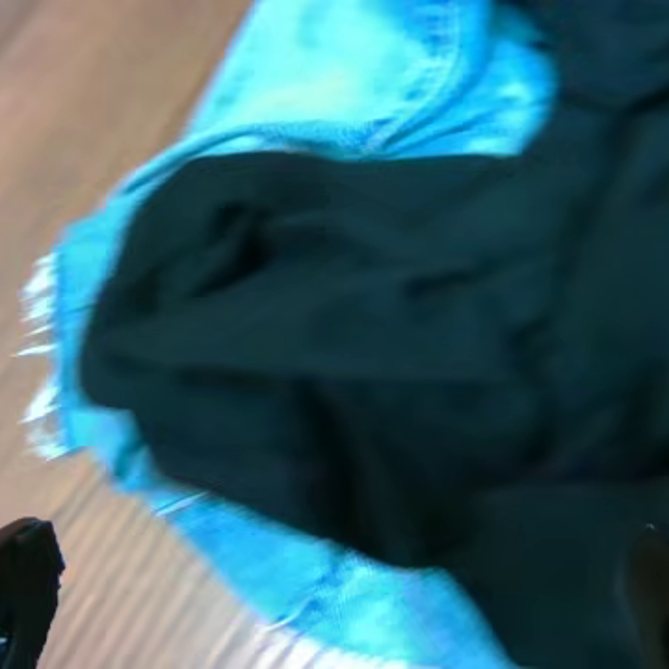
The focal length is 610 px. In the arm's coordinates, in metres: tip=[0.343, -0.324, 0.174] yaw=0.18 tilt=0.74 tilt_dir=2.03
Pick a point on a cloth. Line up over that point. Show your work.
Cloth: at (441, 67)
Where the gripper would land: (442, 521)
Gap right in the image ~ 0.014 m
Gap up in the image ~ 0.181 m
Image right, in the arm's axes = (cos(yaw), sin(yaw)) = (cos(0.18), sin(0.18)) = (0.984, 0.179)
Image up, in the arm's axes = (-sin(yaw), cos(yaw)) = (-0.179, 0.984)
Move = gap right * image right + gap up * image up = 0.014 * (0.984, 0.179) + 0.181 * (-0.179, 0.984) = (-0.019, 0.181) m
Goal = tip + move = (0.343, -0.324) + (-0.019, 0.181) = (0.324, -0.143) m
Length of the move = sqrt((-0.019)**2 + 0.181**2) = 0.182 m
Already lined up (within 0.02 m)? 0.182 >= 0.02, so no
